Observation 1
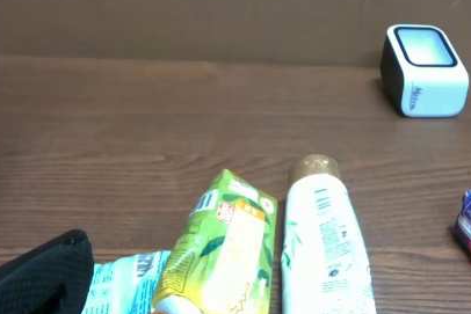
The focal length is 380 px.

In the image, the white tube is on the right.
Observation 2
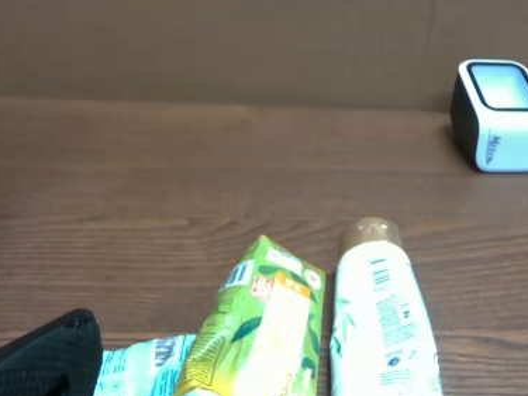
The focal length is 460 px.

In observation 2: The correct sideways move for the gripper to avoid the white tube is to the left.
